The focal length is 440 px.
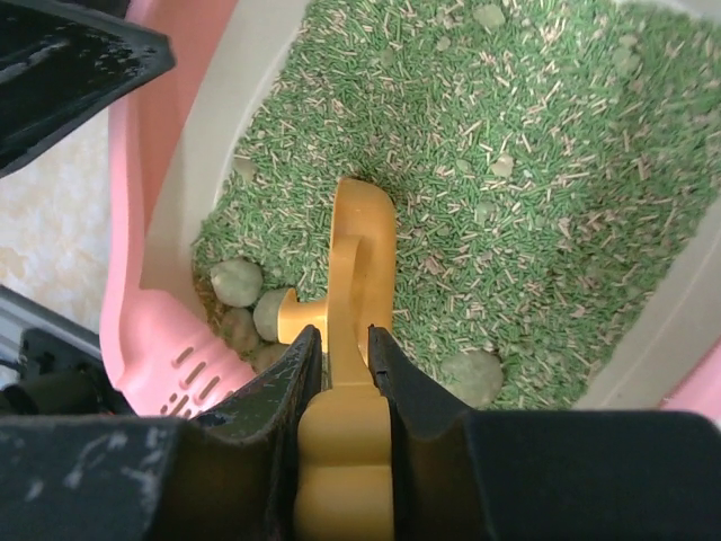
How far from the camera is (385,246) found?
0.200 m

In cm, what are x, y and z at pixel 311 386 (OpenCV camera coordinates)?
(-1.0, 2.4, 9.4)

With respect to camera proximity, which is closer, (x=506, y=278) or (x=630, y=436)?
(x=630, y=436)

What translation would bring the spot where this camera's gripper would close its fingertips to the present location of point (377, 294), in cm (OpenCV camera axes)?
(1.1, -1.1, 4.4)

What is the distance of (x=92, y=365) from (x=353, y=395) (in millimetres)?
404

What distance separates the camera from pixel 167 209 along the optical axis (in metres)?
0.268

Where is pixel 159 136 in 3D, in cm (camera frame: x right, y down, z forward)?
(-10.5, -7.2, 22.8)

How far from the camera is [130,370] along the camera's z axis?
0.832 feet

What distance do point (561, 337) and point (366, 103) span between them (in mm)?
176

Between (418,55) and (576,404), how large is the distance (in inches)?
8.43

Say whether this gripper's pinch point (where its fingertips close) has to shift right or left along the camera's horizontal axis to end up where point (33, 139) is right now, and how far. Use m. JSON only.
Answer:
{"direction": "left", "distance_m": 0.112}

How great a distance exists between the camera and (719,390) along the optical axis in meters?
0.151

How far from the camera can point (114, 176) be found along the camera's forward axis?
0.205 m

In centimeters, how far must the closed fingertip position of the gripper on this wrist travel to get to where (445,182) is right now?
11.5

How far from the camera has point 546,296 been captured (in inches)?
9.15

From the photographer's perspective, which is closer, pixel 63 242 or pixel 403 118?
pixel 403 118

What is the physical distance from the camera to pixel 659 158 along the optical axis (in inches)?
8.53

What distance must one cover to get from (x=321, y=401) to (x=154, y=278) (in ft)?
0.722

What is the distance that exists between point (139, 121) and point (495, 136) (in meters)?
0.172

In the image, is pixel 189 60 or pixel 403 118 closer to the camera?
pixel 189 60

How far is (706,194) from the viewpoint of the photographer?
21.2 centimetres

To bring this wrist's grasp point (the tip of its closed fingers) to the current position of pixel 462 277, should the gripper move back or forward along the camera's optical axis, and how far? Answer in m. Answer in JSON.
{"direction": "forward", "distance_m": 0.086}

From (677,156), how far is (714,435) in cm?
23.1

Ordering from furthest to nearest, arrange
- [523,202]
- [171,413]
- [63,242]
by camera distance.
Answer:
1. [63,242]
2. [171,413]
3. [523,202]

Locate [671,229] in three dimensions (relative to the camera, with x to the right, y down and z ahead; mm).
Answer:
(157, -23, 220)

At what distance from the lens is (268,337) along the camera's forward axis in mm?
290

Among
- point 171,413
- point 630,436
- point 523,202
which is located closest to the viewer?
point 630,436
